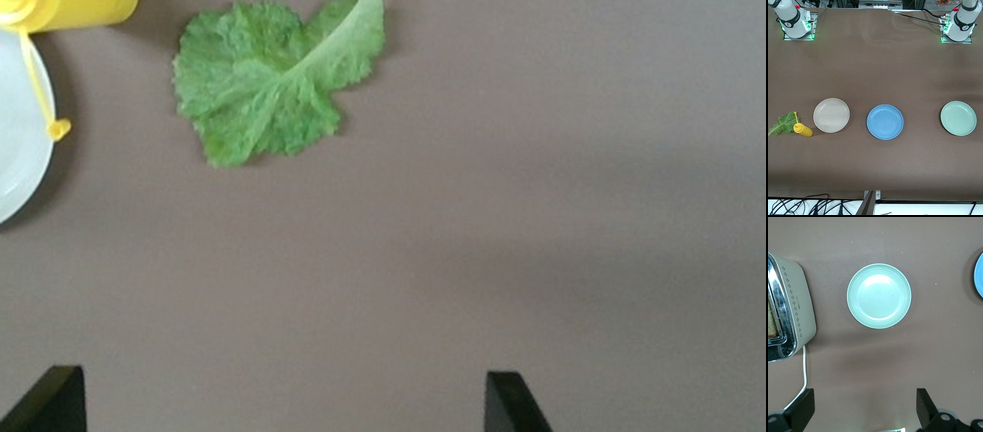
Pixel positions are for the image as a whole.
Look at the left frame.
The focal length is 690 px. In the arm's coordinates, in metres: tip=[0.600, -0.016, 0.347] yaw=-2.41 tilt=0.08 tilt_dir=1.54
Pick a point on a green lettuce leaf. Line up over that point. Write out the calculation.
Green lettuce leaf: pixel (271, 73)
Going straight down, the gripper lands at: (343, 137)
Gap right in the picture ≈ -0.048 m
Gap up in the picture ≈ 0.050 m
Picture right, in the arm's axes = (cos(yaw), sin(yaw)) = (cos(-2.41), sin(-2.41)) = (-0.744, -0.668)
Picture up, in the arm's axes = (-sin(yaw), cos(yaw)) = (0.668, -0.744)
Move = gap right · picture right + gap up · picture up = -0.048 · (-0.744, -0.668) + 0.050 · (0.668, -0.744) = (0.069, -0.005) m
Goal = tip + move = (0.600, -0.016) + (0.069, -0.005) = (0.669, -0.021) m
Length of the move = √(0.069² + (-0.005)²) = 0.069 m
Lined up before the move (within 0.02 m)? 0.069 ≥ 0.02, so no
